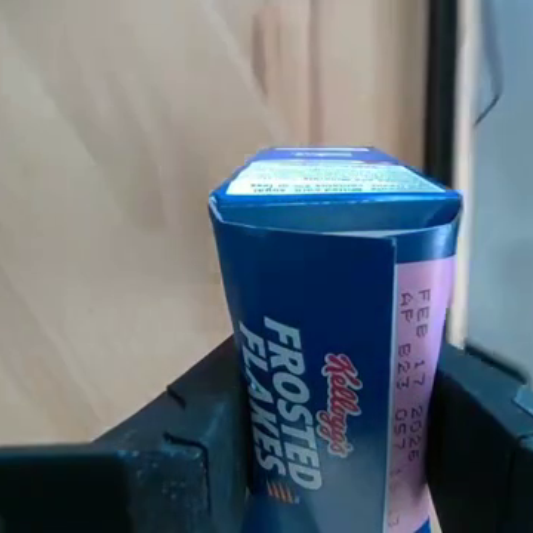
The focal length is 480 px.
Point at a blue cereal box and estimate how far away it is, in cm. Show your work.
Position in the image: (336, 224)
Edges: (236, 340), (441, 340)
Apparent span = 441 - 236 = 205 px
True span ≈ 3.2 cm
Depth = focal length * true span / apparent span = 480 * 3.2 / 205 = 7.5 cm
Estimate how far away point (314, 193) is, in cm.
7.0
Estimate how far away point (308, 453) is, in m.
0.079
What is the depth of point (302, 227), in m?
0.068
